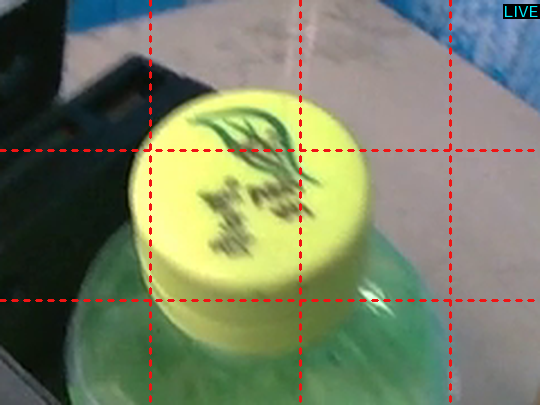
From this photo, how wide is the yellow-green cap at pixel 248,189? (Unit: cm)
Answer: 2.8cm
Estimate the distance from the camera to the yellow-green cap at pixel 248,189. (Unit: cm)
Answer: 10.4cm
